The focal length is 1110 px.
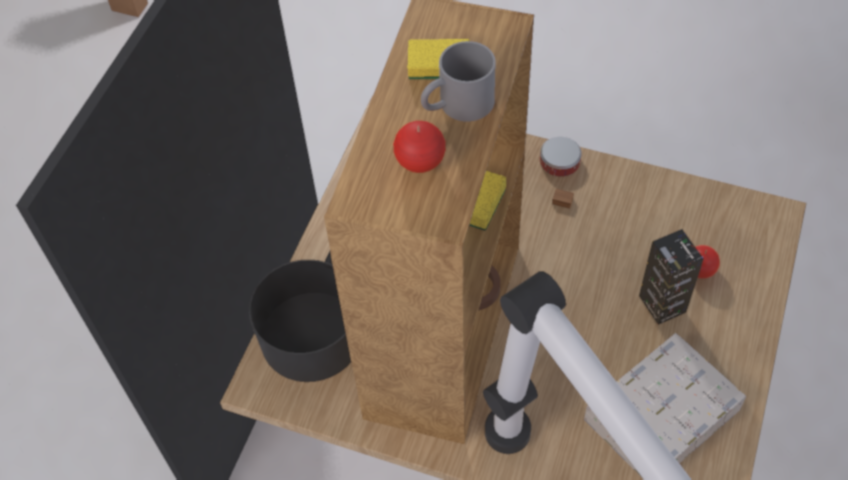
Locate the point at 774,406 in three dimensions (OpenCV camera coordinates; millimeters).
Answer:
(905, 430, 2856)

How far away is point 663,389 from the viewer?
1949 mm

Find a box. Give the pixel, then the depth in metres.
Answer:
[676, 398], 1.939 metres

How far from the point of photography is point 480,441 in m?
1.970

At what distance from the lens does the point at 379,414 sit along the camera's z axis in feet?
6.438

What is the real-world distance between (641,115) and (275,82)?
1416mm

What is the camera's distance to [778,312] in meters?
2.094

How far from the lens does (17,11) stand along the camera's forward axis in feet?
12.333

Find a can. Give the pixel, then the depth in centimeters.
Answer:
[560,156], 227.5 centimeters

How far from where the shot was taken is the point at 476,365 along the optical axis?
2.048 m

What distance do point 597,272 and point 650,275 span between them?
0.485ft

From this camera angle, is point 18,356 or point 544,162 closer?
point 544,162

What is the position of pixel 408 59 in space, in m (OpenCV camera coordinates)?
(-0.022, -0.259, 1.591)

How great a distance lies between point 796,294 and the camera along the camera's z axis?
9.969 ft

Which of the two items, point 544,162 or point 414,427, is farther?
point 544,162

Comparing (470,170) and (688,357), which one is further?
(688,357)

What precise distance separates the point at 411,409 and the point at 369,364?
15.1 centimetres

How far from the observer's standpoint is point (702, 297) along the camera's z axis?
2.118 metres

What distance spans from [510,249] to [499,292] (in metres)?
0.105
